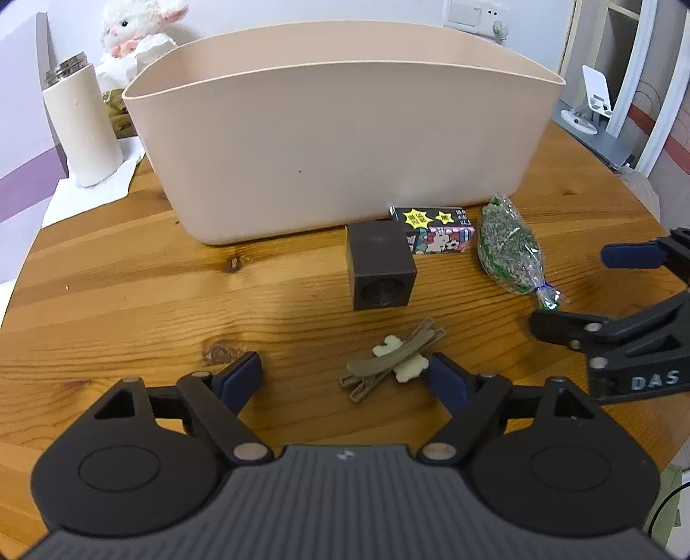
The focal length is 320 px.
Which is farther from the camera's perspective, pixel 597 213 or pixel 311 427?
pixel 597 213

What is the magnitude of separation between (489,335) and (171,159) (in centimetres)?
20.1

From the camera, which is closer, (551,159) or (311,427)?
(311,427)

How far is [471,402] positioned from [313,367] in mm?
96

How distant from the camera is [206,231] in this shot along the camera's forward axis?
0.188 meters

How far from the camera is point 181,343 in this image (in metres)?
0.166

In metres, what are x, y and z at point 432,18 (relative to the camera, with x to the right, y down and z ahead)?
(0.173, -0.538, 0.475)

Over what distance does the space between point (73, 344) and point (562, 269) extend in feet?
1.179

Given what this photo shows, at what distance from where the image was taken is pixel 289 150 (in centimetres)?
15.3

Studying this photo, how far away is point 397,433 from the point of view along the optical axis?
0.141 meters

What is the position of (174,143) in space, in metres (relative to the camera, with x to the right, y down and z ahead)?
(-0.086, -0.068, 0.132)

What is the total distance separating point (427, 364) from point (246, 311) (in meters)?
0.105

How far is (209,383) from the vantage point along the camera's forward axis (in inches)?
4.01

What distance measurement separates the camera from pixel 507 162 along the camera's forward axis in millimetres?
200

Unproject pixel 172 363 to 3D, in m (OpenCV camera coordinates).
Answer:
(-0.099, 0.046, 0.158)

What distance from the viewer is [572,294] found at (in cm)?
19.3

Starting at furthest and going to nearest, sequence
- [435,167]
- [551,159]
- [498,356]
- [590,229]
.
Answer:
[551,159] → [590,229] → [435,167] → [498,356]

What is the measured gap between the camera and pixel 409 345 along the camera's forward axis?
0.530 feet

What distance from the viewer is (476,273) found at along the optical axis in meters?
0.201

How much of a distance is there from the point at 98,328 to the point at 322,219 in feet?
0.563

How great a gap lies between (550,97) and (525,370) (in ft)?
0.576

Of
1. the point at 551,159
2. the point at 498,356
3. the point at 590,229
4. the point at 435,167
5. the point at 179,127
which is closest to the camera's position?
the point at 179,127

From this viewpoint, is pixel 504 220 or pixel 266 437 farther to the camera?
pixel 504 220
